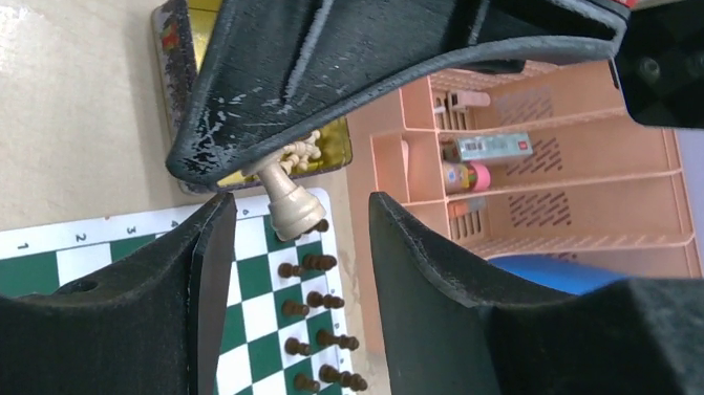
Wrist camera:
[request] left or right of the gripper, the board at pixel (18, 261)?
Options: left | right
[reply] left
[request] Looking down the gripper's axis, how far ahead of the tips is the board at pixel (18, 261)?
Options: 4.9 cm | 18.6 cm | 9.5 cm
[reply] 4.9 cm
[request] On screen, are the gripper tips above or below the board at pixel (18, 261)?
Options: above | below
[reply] above
